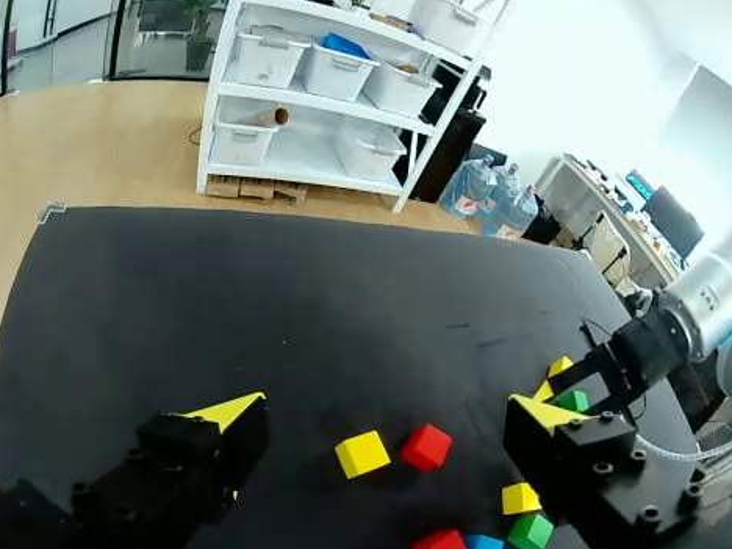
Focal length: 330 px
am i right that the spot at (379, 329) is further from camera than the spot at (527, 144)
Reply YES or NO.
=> NO.
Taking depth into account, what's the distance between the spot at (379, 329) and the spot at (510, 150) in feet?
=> 9ft.
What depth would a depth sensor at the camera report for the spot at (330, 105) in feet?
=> 4ft.
